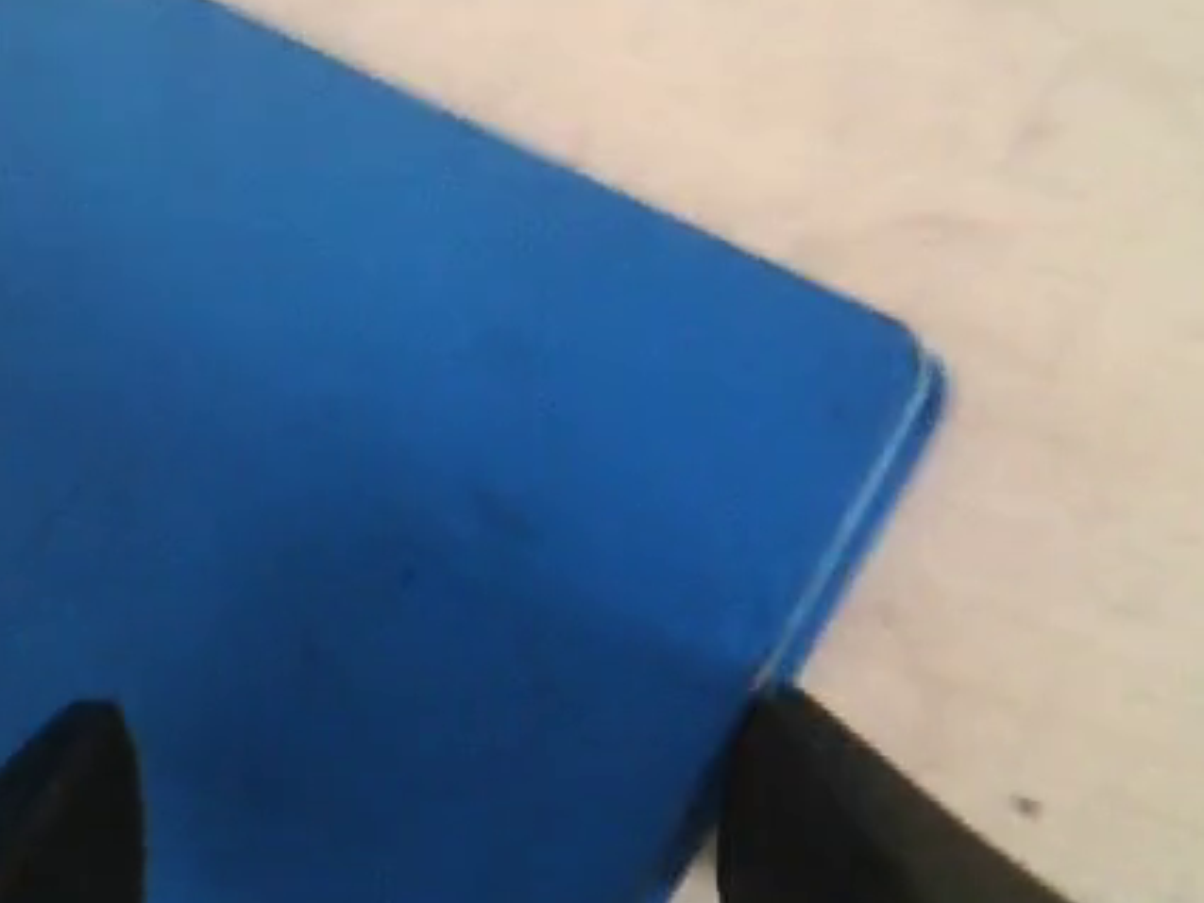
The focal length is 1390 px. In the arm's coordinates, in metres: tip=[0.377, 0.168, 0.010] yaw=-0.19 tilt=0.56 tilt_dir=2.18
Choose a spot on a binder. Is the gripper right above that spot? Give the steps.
Binder: at (29, 341)
Spot straight below the gripper: (462, 779)
Gap right in the picture ≈ -0.048 m
Gap up in the picture ≈ 0.041 m
Picture right, in the arm's axes = (cos(yaw), sin(yaw)) = (cos(-0.19), sin(-0.19)) = (0.982, -0.189)
Picture up, in the arm's axes = (-sin(yaw), cos(yaw)) = (0.189, 0.982)
Move = gap right × picture right + gap up × picture up = -0.048 × (0.982, -0.189) + 0.041 × (0.189, 0.982) = (-0.039, 0.049) m
Goal = tip + move = (0.377, 0.168) + (-0.039, 0.049) = (0.338, 0.217) m
Length of the move = √((-0.039)² + 0.049²) = 0.063 m
Lined up (within 0.02 m)? 0.063 ≥ 0.02, so no
